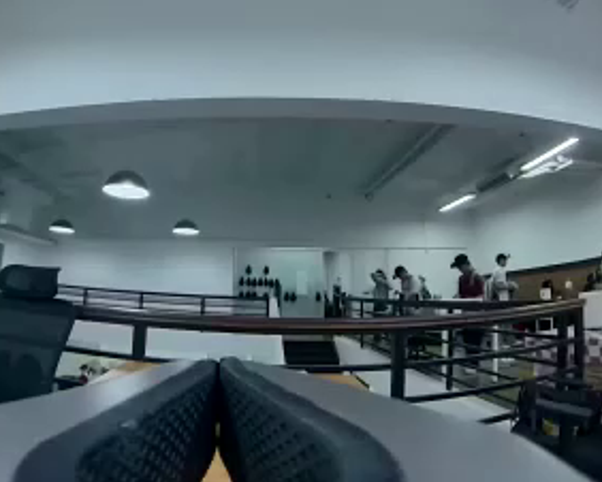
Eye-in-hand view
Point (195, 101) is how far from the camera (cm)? 173.9 centimeters
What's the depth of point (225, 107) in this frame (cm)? 183.3 centimeters
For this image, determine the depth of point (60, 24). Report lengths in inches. 63.4 inches
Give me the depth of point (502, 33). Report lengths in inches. 87.3 inches
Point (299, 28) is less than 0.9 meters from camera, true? no
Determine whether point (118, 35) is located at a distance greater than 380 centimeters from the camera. no
